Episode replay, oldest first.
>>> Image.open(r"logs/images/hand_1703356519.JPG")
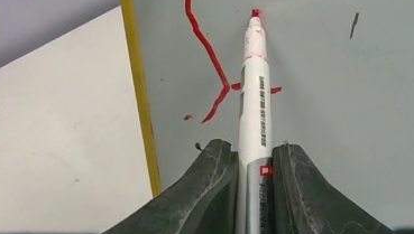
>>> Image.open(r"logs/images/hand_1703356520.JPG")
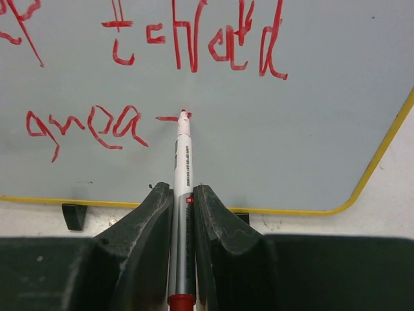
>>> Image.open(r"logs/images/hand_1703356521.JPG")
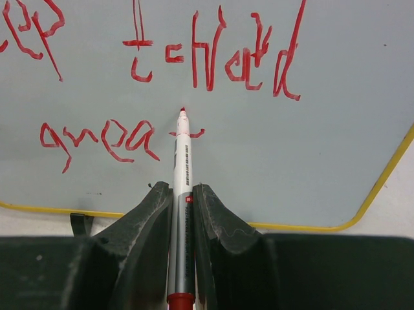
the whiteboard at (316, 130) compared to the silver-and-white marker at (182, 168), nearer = the silver-and-white marker
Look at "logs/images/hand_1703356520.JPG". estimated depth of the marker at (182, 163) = 158 millimeters
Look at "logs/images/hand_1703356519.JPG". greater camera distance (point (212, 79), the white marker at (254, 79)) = point (212, 79)
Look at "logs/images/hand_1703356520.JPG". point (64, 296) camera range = 27 millimeters
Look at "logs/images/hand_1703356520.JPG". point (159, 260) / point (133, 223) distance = 16 millimeters
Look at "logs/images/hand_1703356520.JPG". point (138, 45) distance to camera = 174 millimeters
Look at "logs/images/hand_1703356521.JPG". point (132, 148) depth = 220 millimeters
